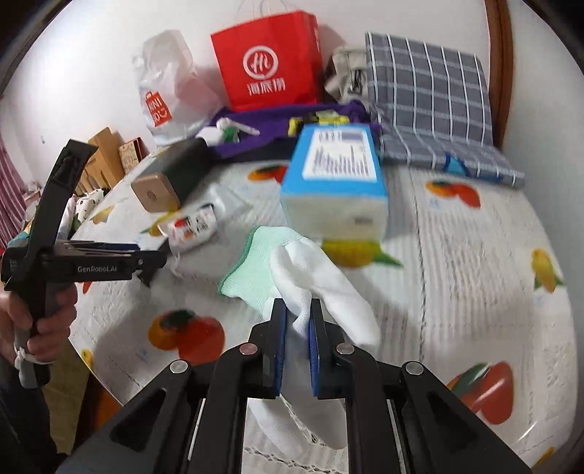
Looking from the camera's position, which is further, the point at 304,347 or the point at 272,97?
the point at 272,97

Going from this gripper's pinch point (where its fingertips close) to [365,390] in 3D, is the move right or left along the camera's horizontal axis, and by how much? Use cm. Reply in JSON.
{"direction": "right", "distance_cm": 1.9}

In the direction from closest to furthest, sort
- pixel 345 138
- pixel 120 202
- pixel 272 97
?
pixel 345 138 → pixel 120 202 → pixel 272 97

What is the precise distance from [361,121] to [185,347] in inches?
16.47

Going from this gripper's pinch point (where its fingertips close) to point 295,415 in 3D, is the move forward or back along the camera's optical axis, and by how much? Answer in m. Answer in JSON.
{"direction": "back", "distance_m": 0.041}

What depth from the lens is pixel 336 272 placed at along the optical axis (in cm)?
13.5

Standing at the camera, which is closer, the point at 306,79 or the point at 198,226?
the point at 198,226

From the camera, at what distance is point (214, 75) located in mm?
494

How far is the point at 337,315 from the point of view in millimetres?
118

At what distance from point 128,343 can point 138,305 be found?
0.04m

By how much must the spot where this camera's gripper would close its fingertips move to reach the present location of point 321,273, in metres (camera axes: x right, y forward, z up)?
(0.014, 0.005, 0.021)

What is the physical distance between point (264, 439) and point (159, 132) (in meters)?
0.70

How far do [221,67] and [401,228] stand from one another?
0.55 m

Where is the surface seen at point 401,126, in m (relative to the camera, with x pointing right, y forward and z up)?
(0.192, 0.338, 0.224)

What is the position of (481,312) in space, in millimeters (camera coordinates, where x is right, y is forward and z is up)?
(156, 137, -55)

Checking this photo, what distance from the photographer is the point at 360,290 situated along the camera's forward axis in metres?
0.17

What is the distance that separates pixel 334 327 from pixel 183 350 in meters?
0.14

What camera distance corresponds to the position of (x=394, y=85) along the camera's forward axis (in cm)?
30.0

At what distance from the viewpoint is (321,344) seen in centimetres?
7.8

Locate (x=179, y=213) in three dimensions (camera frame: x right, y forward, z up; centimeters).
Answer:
(-16.6, 28.3, 4.9)

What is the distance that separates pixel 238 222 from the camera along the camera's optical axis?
0.25m

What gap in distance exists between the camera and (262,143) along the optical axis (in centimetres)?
30.3

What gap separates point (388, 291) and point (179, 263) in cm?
20.9

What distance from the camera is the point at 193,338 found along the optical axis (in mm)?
163

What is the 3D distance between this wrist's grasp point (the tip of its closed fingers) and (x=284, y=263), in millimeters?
29

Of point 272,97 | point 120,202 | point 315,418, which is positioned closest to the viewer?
point 315,418

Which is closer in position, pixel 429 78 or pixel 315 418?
pixel 315 418
